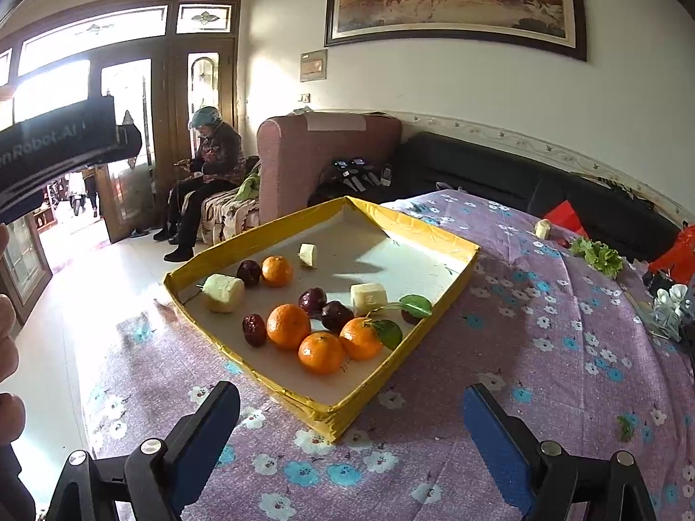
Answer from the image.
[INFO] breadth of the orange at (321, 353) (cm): 3.4
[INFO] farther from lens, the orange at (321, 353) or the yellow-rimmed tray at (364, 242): yellow-rimmed tray
